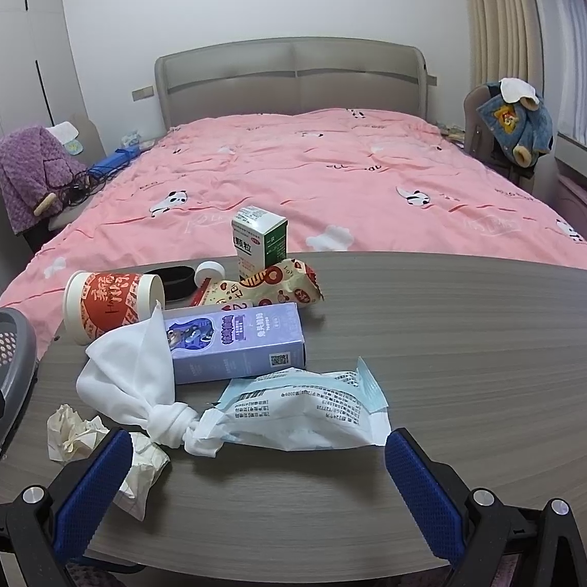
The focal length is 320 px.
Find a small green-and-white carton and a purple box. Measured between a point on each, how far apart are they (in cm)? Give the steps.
Small green-and-white carton: pixel (259, 244), depth: about 24.3 cm
Purple box: pixel (239, 341), depth: about 22.2 cm
Difference in the image plane: about 7.9 cm
Depth difference = 24.3 - 22.2 = 2.1 cm
Distance = sqrt(difference in the image plane^2 + depth difference^2) = sqrt(7.9^2 + 2.1^2) = 8.2 cm
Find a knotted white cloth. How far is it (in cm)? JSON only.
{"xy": [136, 383], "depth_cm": 20.6}
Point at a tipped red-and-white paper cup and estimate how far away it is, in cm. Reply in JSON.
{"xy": [108, 306], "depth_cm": 24.2}
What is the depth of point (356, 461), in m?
0.19
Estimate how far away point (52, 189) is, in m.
1.04
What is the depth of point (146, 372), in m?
0.21
